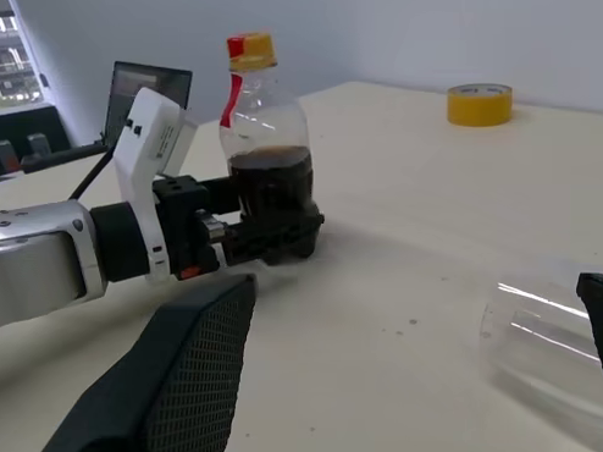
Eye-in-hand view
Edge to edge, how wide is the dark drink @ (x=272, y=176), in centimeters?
5.2 centimeters
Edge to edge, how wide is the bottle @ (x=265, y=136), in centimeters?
6.0 centimeters
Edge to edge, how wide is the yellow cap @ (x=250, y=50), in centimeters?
2.7 centimeters
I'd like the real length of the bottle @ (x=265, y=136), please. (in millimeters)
116 millimeters
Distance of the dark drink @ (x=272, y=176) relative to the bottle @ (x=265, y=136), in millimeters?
27 millimeters
